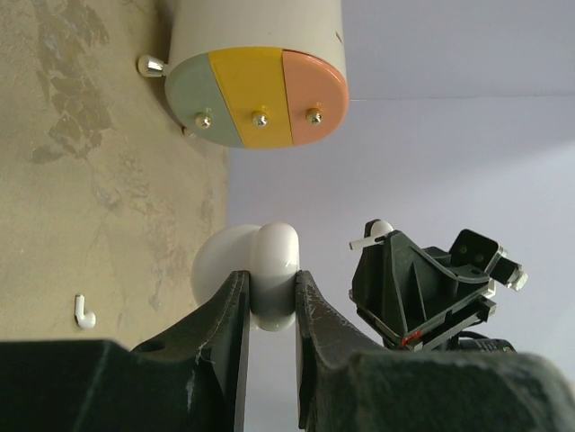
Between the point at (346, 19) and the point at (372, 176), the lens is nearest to the point at (346, 19).
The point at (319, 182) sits 34 in from the camera.
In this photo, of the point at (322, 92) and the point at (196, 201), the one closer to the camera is the point at (322, 92).
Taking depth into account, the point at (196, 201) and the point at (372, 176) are 18 in apart.
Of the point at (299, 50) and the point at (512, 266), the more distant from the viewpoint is the point at (299, 50).
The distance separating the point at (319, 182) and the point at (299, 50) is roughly 20 in.
